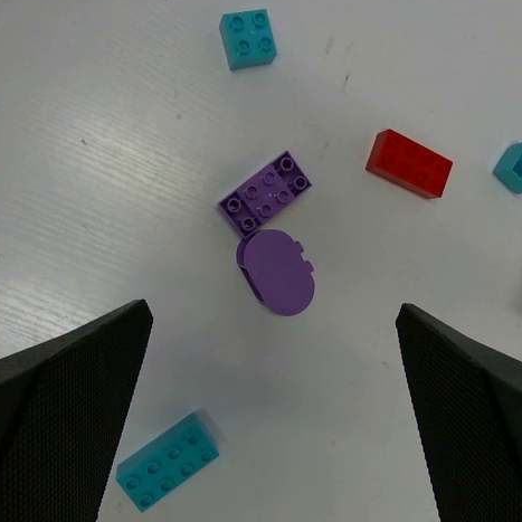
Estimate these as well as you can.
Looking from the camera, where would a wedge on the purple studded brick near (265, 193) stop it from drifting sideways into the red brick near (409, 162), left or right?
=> right
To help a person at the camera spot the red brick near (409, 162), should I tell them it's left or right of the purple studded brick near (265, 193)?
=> right
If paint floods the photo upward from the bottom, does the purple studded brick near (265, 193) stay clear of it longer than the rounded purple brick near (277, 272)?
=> yes
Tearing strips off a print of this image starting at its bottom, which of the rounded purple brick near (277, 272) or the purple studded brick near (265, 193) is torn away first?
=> the rounded purple brick
